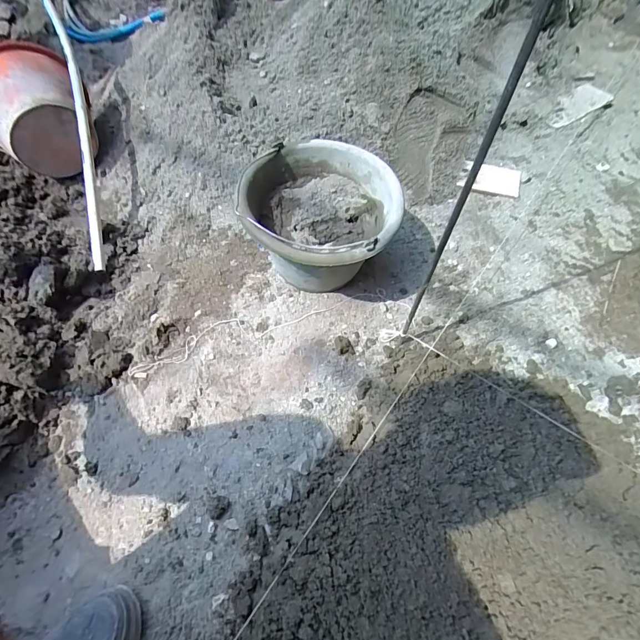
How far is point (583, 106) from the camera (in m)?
1.015
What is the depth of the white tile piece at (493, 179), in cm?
87.8
